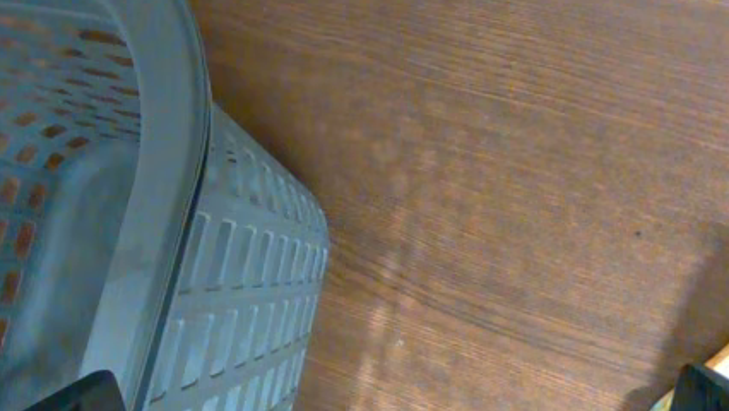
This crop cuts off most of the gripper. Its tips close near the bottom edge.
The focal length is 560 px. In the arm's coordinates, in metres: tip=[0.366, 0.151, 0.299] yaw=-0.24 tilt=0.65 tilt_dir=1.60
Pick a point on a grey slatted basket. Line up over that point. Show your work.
Grey slatted basket: pixel (89, 237)
Where the gripper would land: (487, 325)
Error right in the image ≈ -0.302 m
Error up in the image ≈ 0.063 m
Image right, in the arm's axes = (cos(yaw), sin(yaw)) = (cos(-0.24), sin(-0.24)) = (0.971, -0.238)
Image up, in the arm's axes = (-sin(yaw), cos(yaw)) = (0.238, 0.971)
Move = error right × image right + error up × image up = -0.302 × (0.971, -0.238) + 0.063 × (0.238, 0.971) = (-0.278, 0.133) m
New position = tip + move = (0.366, 0.151) + (-0.278, 0.133) = (0.088, 0.284) m
Distance to move = √((-0.278)² + 0.133²) = 0.308 m
Already lined up (within 0.02 m)? 0.308 ≥ 0.02, so no
